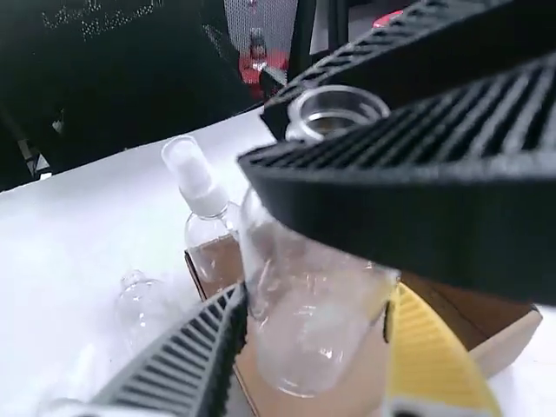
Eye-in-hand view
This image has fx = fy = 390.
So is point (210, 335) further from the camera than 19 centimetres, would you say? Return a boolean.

False

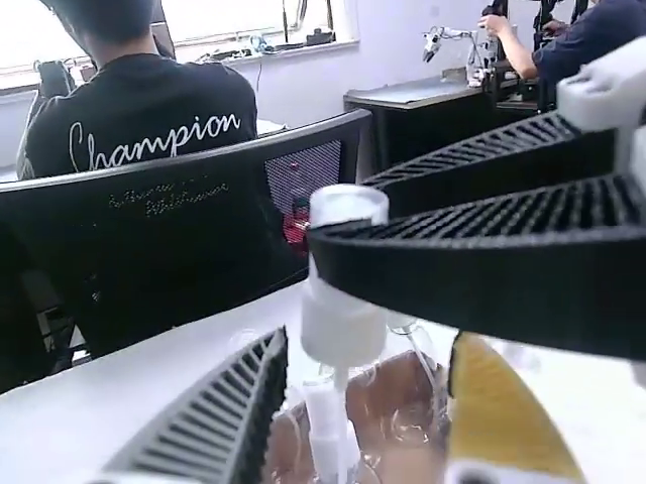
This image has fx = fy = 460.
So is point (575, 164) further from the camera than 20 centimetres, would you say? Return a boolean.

False

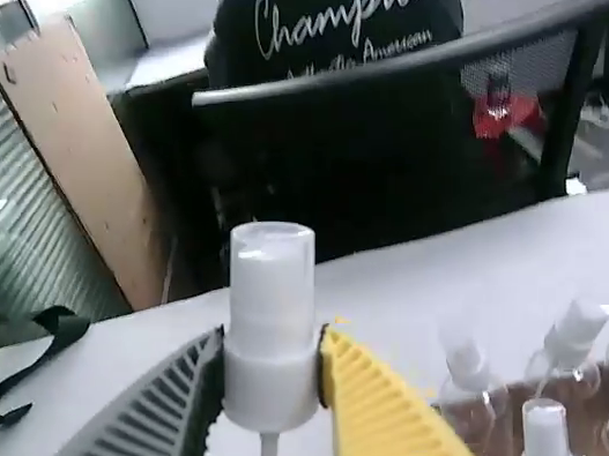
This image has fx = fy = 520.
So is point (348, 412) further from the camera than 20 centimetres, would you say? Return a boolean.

False

